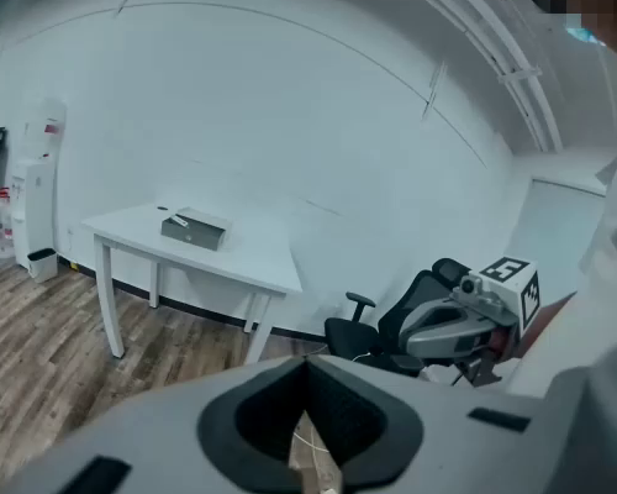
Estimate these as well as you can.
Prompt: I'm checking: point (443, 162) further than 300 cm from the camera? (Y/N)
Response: N

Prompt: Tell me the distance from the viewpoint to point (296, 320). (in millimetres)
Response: 1377 mm

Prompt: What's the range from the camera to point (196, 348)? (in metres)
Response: 0.954 m

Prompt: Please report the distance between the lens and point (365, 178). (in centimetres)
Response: 115.0 cm

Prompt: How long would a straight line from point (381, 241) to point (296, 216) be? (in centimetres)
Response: 63.6 cm

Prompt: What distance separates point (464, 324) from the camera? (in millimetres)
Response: 162 mm

